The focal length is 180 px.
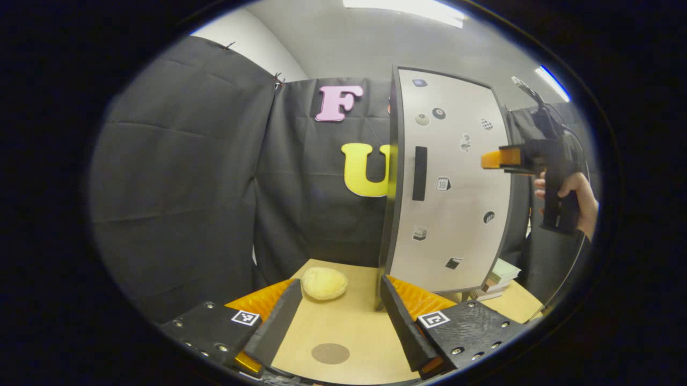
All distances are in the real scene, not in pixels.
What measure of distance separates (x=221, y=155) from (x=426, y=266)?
3.476ft

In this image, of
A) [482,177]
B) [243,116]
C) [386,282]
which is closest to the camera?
[386,282]

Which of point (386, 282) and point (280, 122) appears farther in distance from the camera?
point (280, 122)

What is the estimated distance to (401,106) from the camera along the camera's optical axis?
15.81 inches

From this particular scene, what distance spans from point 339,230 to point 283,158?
54.9 centimetres

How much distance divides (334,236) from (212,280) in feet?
2.573

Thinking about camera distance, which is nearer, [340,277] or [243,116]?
[340,277]

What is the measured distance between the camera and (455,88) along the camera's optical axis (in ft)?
1.146

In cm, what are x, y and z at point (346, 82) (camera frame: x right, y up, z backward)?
(2.6, 84.4, -87.8)

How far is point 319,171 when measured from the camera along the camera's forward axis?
891mm

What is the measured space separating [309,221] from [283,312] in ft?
2.700

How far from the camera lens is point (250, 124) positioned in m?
0.871

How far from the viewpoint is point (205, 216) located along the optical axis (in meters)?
0.652

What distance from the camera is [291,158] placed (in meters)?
0.908

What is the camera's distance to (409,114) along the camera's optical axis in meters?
0.397

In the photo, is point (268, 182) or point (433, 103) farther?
point (268, 182)

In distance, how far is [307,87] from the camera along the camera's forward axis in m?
0.911

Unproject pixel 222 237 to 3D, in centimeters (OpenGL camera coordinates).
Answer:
(-66.5, -25.3, -75.1)

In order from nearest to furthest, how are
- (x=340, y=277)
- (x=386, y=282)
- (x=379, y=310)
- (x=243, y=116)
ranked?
(x=386, y=282), (x=379, y=310), (x=340, y=277), (x=243, y=116)

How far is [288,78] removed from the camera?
1.235 m

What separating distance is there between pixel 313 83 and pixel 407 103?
0.853 m

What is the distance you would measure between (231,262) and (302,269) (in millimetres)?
456

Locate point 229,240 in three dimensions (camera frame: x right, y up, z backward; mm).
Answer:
(-646, -283, -796)
